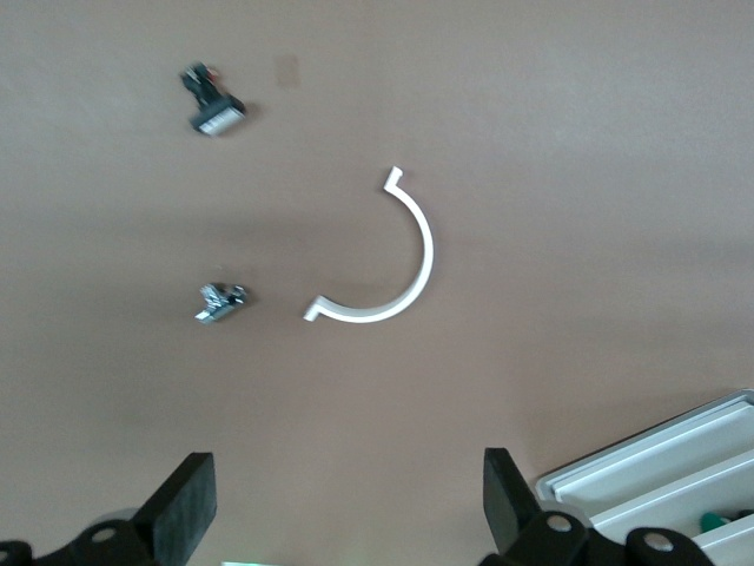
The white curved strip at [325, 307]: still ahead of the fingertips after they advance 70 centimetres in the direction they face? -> No.
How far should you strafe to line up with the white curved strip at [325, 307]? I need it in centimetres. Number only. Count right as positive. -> -5.2
